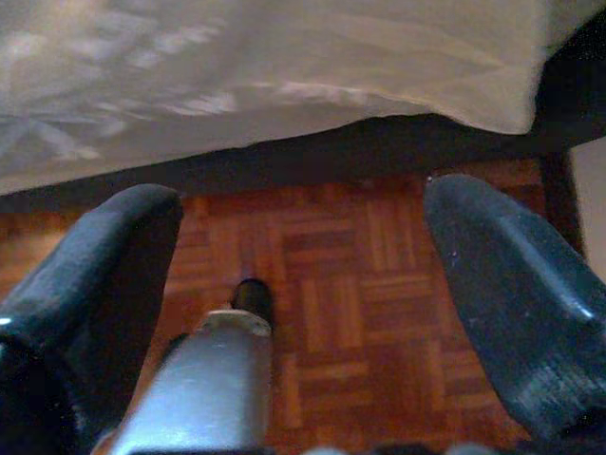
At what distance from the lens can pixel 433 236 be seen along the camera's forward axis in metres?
0.100

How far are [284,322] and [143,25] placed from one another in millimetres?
578

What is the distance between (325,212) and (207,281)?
0.805 feet

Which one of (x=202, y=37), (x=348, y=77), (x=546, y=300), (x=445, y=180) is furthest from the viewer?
(x=348, y=77)

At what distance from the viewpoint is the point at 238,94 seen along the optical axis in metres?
0.246

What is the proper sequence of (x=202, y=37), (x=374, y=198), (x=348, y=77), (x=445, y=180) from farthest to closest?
(x=374, y=198) > (x=348, y=77) > (x=202, y=37) > (x=445, y=180)

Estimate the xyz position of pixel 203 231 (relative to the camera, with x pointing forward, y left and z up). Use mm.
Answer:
(686, 178, -7)

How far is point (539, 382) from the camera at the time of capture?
6.2 centimetres

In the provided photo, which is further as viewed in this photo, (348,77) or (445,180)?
(348,77)

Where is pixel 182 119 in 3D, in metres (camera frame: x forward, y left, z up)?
(0.272, 0.086, 0.077)

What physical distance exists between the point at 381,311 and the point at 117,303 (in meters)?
0.665

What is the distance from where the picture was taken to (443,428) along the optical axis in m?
0.697

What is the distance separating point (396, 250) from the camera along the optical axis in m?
0.690

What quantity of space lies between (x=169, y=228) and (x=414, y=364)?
69.1 cm

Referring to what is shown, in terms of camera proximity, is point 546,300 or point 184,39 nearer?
point 546,300

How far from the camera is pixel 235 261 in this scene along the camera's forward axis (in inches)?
27.10

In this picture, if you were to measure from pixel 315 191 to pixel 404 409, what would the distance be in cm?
42.7

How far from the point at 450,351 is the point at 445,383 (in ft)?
0.190

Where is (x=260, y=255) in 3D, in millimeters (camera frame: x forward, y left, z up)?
(689, 77, -51)

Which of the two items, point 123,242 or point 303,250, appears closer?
point 123,242

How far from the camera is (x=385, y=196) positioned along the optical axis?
68.7 centimetres

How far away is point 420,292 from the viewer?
692 mm

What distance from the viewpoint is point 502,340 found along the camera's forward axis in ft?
0.229
